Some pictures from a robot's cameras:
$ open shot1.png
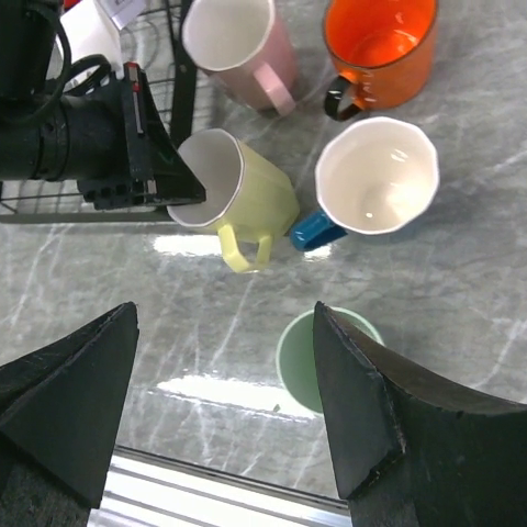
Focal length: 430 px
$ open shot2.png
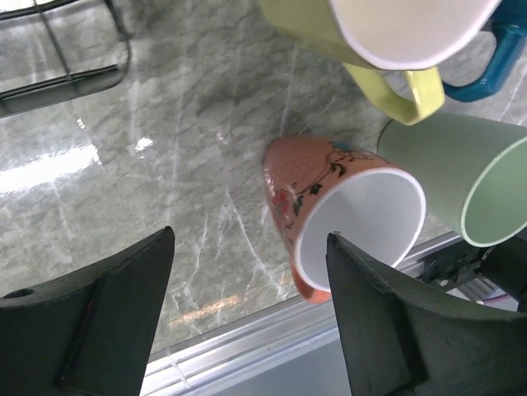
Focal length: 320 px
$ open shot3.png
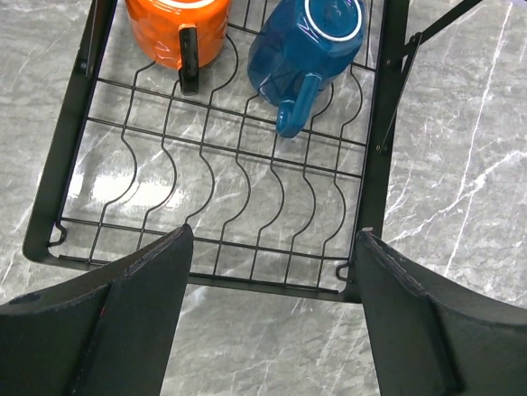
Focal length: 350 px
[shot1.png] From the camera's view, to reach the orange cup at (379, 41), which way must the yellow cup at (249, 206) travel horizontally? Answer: right
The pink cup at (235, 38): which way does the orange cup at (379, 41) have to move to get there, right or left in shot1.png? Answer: left
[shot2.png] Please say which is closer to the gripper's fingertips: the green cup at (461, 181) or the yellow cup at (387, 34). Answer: the yellow cup
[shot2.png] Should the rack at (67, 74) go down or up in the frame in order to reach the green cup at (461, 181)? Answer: down
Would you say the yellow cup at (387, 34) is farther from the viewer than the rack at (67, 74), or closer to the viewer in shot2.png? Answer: closer
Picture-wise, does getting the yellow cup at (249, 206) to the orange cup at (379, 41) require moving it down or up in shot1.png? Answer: up
